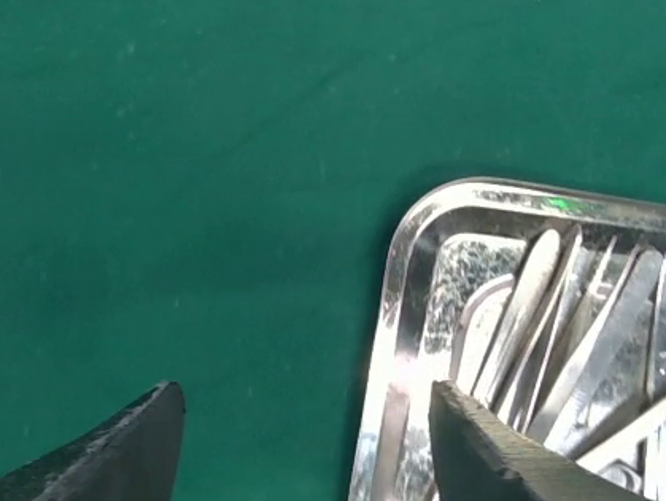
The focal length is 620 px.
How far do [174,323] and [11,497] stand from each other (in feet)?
0.501

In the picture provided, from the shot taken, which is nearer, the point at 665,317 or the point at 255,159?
the point at 255,159

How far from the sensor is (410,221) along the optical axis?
235 mm

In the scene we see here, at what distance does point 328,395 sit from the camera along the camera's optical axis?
24.1cm

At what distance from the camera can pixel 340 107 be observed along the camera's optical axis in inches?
9.01

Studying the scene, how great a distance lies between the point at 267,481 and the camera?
242mm

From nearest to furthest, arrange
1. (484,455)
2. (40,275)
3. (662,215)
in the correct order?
(484,455) < (40,275) < (662,215)

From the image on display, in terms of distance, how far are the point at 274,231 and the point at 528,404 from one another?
0.125 metres

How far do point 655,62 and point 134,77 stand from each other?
0.643 ft

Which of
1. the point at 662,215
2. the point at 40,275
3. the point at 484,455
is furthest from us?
the point at 662,215

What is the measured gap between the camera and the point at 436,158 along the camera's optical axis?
0.772ft

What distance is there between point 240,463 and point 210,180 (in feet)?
0.362

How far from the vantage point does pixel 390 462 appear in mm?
246

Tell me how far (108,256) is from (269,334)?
6.5cm

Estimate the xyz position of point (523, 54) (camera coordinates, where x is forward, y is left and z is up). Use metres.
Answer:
(0.235, -0.072, 0.073)

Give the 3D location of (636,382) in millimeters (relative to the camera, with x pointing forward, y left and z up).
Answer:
(257, -129, -56)

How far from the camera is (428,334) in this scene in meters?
0.242

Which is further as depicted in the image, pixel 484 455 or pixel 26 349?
pixel 26 349

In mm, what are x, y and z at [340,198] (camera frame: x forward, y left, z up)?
(233, -3, 19)

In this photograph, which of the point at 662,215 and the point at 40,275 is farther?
the point at 662,215

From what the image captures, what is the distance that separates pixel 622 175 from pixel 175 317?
0.599 ft

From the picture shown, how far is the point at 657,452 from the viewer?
26.2 centimetres

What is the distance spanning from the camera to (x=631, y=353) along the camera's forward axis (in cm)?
25.4
